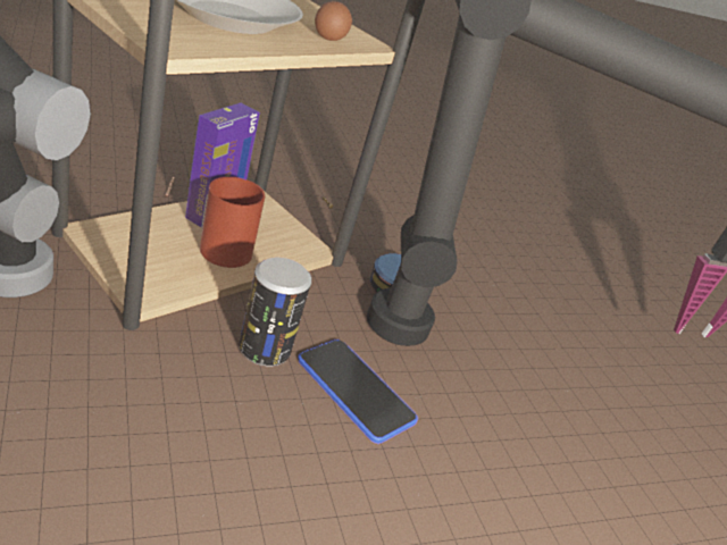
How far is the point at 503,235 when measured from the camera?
125.2cm

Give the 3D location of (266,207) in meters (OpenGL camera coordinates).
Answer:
(-0.158, 0.106, -1.079)

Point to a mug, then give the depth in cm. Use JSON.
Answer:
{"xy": [231, 221], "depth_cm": 87.8}

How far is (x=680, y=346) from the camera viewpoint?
3.625 feet

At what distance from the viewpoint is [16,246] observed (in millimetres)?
761

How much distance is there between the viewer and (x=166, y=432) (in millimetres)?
690

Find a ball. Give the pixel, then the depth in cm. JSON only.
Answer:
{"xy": [333, 21], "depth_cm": 77.8}

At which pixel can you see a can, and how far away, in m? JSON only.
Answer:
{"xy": [274, 310], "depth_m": 0.754}

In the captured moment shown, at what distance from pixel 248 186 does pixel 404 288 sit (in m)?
0.262

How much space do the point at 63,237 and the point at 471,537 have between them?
64.5cm

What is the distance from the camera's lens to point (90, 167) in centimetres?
105.7

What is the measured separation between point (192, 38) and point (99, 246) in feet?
1.094

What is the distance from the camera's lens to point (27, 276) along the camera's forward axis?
772mm

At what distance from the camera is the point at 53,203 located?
2.515 ft

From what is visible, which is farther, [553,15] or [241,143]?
[241,143]

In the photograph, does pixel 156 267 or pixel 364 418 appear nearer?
pixel 364 418

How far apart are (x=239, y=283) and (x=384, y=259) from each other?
0.754 ft

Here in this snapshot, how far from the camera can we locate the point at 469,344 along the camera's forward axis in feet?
3.135

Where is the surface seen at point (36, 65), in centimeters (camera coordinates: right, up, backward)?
(-65.1, 41.4, -130.4)

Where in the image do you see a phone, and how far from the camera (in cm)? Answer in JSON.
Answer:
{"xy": [358, 391], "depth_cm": 80.6}

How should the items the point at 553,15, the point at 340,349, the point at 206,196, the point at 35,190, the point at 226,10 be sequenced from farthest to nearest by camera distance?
the point at 206,196 > the point at 340,349 > the point at 226,10 > the point at 35,190 > the point at 553,15
